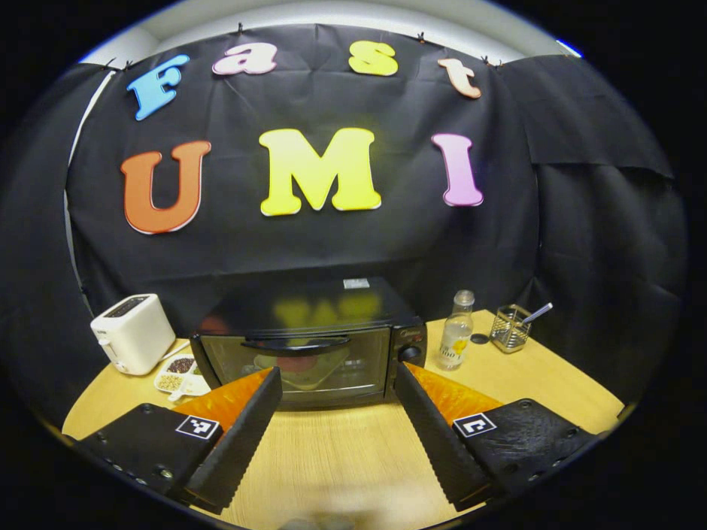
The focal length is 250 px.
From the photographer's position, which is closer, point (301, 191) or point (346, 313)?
point (346, 313)

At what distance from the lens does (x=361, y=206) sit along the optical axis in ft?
2.08

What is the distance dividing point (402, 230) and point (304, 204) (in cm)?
27.8

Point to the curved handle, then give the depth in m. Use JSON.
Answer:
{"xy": [297, 343], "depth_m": 0.255}

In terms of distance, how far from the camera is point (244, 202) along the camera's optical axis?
1.809 ft

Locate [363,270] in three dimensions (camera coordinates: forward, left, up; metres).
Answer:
(0.646, -0.028, -0.016)

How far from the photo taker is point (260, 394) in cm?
10.1

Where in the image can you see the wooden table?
(328, 459)

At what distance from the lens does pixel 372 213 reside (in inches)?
24.99

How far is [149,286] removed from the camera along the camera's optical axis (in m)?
0.50

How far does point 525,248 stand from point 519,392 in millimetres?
693

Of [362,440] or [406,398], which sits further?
[362,440]

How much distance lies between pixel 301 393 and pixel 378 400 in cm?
12.0

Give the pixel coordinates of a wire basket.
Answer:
[510, 328]

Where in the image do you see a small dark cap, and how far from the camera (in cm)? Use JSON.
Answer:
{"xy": [479, 339], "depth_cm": 48.6}

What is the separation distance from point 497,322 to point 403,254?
330 mm

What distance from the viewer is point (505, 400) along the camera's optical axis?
0.954ft

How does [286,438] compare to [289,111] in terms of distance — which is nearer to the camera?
[286,438]

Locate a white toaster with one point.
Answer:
(132, 331)

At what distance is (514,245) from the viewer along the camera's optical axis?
76.0 centimetres

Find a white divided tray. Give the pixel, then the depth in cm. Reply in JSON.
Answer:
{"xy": [179, 372], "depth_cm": 34.2}

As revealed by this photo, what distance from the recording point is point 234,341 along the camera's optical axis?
25.6 cm

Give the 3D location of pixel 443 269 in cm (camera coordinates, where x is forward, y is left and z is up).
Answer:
(70.7, -27.8, -1.5)
